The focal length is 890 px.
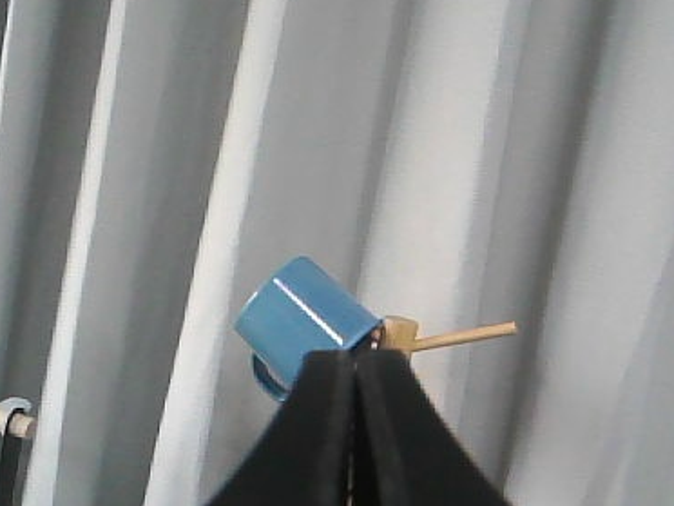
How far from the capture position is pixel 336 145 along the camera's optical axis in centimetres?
69.0

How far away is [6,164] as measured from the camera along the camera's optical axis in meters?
0.712

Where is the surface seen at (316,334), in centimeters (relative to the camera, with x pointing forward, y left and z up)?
(53.5, 1.2, -4.8)

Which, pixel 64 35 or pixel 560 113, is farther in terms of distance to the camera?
pixel 64 35

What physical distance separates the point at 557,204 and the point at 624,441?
167mm

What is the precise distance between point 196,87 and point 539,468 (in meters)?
0.388

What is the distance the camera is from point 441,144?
2.083 feet

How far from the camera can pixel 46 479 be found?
745 millimetres

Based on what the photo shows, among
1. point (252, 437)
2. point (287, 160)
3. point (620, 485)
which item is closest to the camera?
point (620, 485)

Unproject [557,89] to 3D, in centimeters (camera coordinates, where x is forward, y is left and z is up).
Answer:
(63.5, -15.8, 11.7)

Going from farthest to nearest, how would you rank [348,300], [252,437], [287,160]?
[252,437]
[287,160]
[348,300]

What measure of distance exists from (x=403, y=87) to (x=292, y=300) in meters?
0.202

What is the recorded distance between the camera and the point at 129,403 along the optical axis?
0.760 m

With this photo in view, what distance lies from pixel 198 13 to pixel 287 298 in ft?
0.901

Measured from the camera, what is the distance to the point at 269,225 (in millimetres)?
681

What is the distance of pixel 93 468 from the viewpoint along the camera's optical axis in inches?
29.86

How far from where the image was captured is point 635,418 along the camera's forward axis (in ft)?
1.972

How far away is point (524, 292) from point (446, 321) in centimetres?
6.7

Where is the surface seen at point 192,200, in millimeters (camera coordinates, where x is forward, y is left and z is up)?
(727, 117, 43)

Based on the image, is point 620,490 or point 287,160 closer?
point 620,490

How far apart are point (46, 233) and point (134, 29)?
19.3cm

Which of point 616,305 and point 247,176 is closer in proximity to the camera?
point 616,305

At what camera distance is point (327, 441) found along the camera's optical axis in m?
0.089
